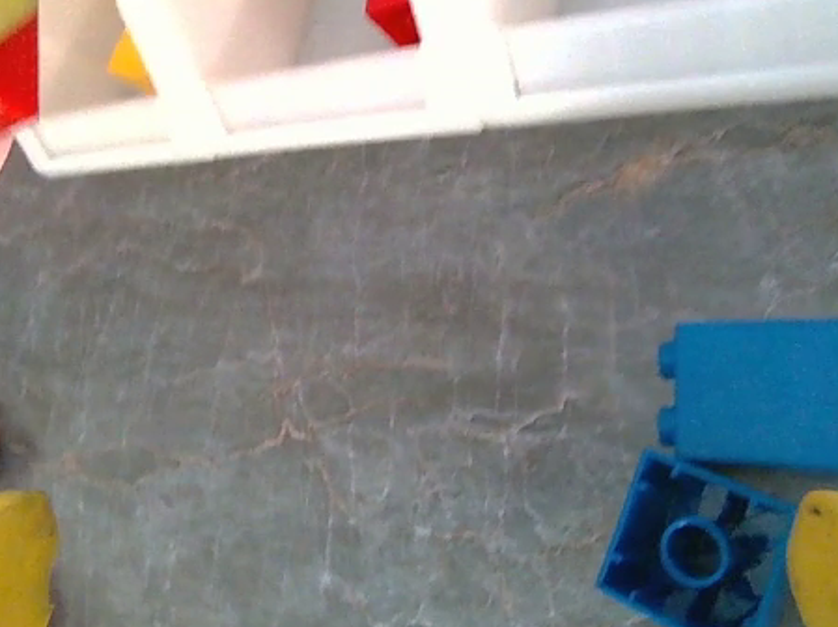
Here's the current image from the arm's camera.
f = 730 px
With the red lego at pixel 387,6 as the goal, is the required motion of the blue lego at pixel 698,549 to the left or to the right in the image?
left
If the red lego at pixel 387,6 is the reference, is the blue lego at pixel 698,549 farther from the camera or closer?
closer
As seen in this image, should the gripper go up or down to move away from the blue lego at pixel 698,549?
up
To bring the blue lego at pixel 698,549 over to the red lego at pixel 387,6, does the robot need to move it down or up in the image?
up
